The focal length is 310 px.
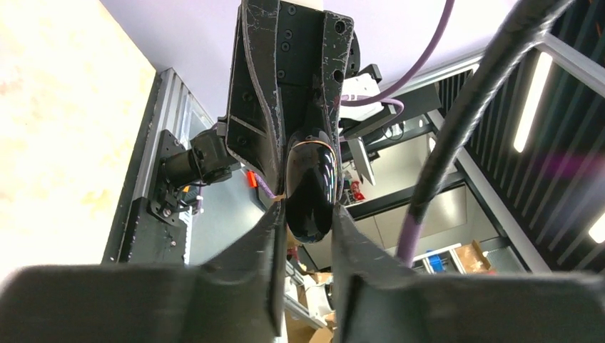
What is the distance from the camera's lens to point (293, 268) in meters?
1.072

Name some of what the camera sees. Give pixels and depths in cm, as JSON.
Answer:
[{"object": "case", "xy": [308, 189], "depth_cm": 12.8}]

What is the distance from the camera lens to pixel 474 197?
4.564 metres

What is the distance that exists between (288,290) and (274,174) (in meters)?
0.896

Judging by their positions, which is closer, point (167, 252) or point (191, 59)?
point (167, 252)

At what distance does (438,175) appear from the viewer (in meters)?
0.101

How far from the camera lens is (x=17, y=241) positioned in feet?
0.975

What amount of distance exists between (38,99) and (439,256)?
4.086 meters

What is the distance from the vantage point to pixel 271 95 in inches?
6.84

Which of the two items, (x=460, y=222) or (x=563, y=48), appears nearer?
(x=563, y=48)

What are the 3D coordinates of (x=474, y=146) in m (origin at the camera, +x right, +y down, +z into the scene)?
(2.471, -0.366, 4.549)

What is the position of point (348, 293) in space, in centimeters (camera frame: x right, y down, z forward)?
(1.0, 2.9, 7.4)

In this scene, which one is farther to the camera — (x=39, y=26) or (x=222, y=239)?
(x=222, y=239)

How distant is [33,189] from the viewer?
1.080 feet

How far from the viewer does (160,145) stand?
1.893 ft

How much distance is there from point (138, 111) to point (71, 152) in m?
0.189

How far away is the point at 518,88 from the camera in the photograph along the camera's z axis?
10.413 ft

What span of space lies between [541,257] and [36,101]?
471.8cm
